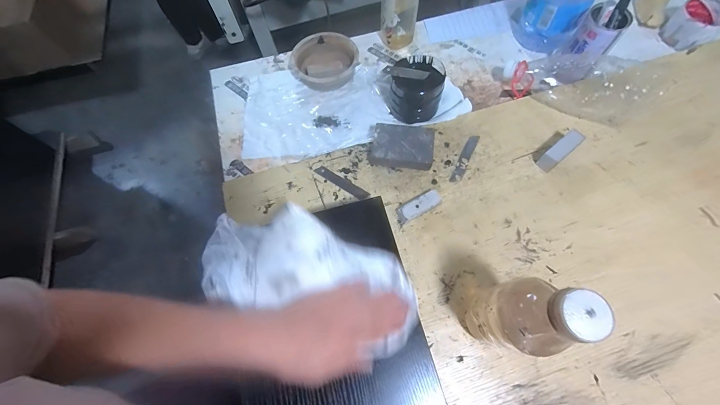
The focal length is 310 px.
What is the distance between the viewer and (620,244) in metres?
0.46

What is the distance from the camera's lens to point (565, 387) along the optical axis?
0.40 meters

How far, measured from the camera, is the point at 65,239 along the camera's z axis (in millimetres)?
1504

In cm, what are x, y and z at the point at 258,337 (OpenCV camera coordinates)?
(-10.5, 13.9, 32.4)

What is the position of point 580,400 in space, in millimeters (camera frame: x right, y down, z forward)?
(275, 248, 392)

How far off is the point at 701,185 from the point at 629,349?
0.30 metres

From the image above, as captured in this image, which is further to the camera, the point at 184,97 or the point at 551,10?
the point at 184,97

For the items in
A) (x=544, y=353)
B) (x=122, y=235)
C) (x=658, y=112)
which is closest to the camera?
(x=544, y=353)

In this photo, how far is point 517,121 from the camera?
1.824 ft

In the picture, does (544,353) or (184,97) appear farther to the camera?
(184,97)

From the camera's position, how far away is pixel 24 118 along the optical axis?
6.133 feet

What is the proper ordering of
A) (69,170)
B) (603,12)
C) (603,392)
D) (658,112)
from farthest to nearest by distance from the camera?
(69,170) → (658,112) → (603,12) → (603,392)

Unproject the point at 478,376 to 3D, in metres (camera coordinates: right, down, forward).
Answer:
(0.154, 0.225, 0.407)

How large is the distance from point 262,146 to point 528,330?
0.49 metres

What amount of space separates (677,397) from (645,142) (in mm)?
380

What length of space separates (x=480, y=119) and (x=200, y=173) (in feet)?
5.11

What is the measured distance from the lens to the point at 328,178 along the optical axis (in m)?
0.53

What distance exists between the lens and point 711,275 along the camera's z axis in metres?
0.44

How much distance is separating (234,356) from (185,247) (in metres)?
1.43

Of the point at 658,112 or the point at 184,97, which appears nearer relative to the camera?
the point at 658,112

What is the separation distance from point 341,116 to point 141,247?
144.8cm

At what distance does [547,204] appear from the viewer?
0.49 metres

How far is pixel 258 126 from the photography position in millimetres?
591
